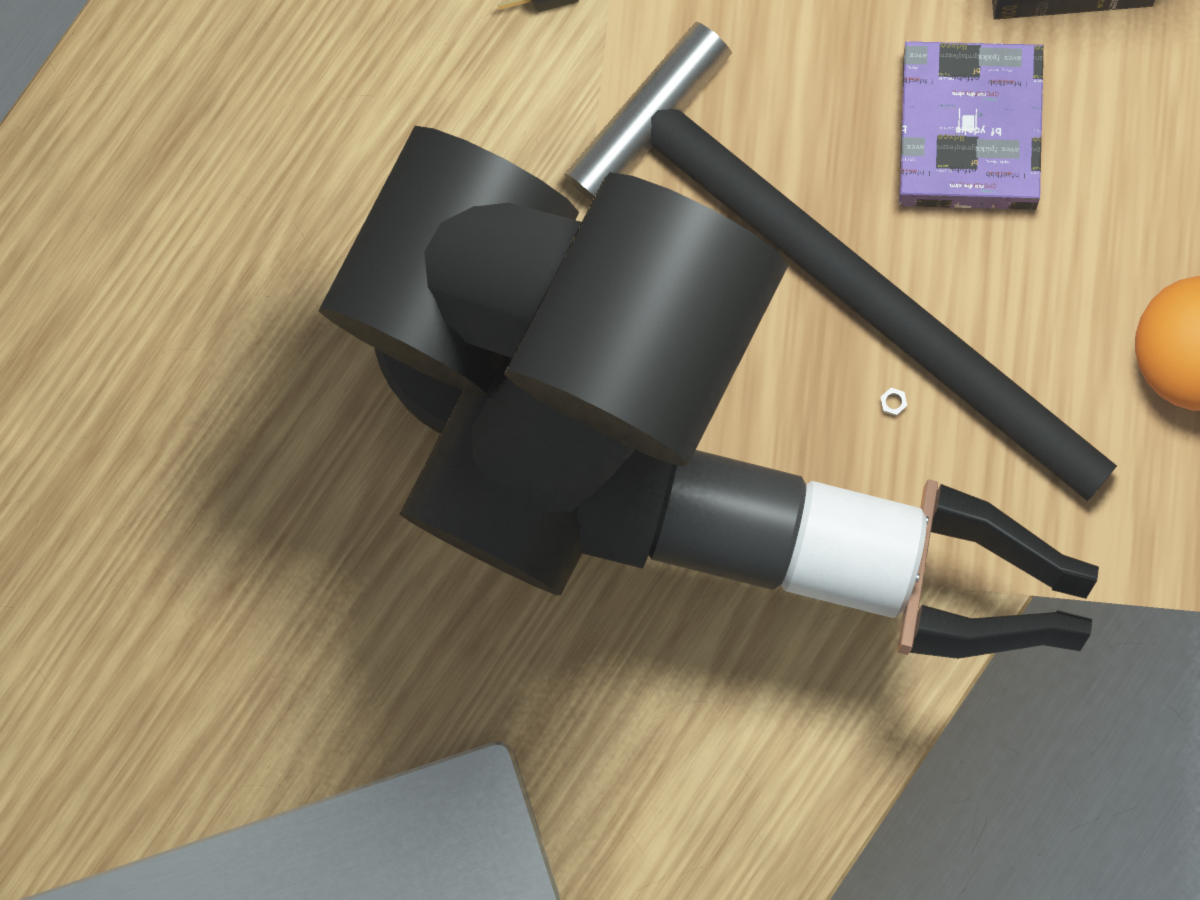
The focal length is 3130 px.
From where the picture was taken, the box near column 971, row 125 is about 1.68 meters away.
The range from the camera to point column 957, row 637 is 1.55 meters.
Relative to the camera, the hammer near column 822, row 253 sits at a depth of 1.68 meters.
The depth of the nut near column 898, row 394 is 1.68 meters.
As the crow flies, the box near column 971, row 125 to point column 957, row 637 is 0.30 meters.
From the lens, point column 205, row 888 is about 1.66 meters away.
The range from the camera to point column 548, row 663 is 1.68 meters.
